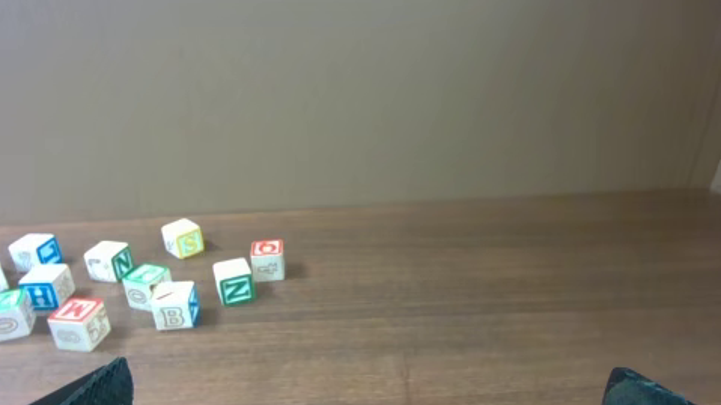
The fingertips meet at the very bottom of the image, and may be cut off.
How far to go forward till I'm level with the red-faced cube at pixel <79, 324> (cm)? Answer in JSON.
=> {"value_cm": 23.6}
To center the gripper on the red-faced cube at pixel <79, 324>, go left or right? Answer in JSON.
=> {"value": "left"}
